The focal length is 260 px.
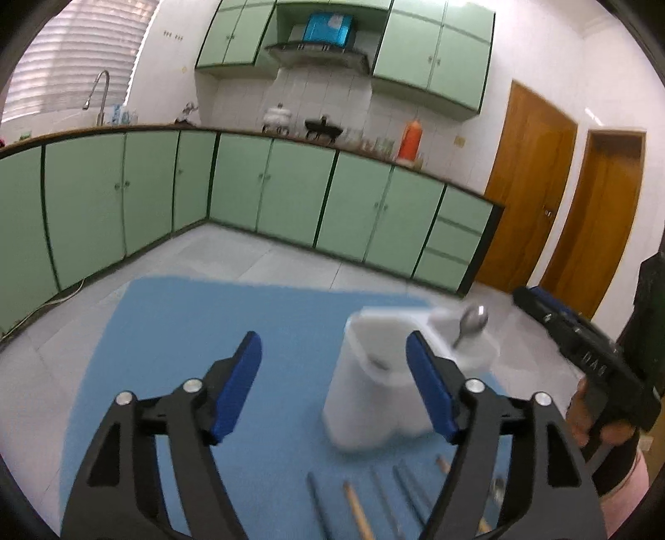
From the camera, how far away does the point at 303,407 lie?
0.789 ft

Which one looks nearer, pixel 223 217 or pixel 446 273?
pixel 446 273

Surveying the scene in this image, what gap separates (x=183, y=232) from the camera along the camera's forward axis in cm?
166.1

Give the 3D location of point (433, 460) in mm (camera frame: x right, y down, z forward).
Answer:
(106, 200, 202)

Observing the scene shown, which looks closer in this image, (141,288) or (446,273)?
(141,288)

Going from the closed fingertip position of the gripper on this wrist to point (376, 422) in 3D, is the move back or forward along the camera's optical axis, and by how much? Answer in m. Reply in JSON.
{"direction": "forward", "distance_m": 0.053}

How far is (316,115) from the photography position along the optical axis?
191.9cm

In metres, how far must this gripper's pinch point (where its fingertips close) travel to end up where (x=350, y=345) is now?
0.05

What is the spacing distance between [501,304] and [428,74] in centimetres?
199.2

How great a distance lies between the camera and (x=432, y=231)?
162.3 centimetres

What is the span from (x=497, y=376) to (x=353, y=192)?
143.1 cm

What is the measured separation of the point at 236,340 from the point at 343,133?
1850mm

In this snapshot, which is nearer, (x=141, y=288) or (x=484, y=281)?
(x=141, y=288)

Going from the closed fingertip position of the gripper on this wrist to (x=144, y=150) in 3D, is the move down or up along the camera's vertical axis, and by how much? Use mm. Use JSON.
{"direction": "up", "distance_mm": 695}

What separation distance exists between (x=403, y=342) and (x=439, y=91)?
1.79 meters

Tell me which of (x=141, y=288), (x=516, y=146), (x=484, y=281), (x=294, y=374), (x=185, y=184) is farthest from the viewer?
(x=484, y=281)

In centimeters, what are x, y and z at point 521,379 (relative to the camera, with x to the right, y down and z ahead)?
(109.3, 62.4, 109.5)

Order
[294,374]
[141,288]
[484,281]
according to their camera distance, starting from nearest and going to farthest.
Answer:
[294,374], [141,288], [484,281]

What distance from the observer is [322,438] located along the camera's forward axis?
0.696 ft

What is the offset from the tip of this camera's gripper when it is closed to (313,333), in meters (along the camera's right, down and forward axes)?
(-0.028, 0.051, 0.223)

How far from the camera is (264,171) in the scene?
167.4 centimetres

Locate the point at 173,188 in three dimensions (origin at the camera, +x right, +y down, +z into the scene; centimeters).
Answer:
(-104.5, -54.7, 136.2)

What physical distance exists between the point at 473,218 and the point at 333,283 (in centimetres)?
103.5

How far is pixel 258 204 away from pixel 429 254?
128.2cm

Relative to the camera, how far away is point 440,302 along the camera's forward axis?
1665 millimetres

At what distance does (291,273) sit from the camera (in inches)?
60.79

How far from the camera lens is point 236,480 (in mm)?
150
